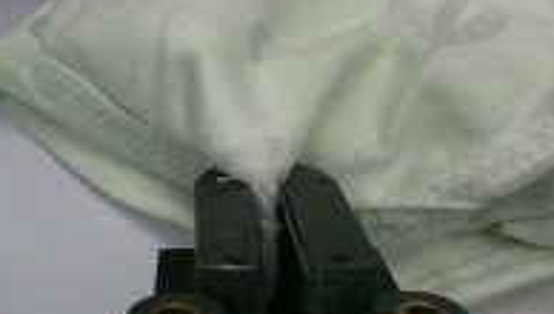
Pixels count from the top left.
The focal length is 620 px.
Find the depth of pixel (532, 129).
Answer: 9.1 cm
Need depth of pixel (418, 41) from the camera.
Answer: 10.4 cm
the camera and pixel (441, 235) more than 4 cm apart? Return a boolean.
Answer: true
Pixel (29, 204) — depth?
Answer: 10.1 cm
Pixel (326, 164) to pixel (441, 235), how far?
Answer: 2.0 cm
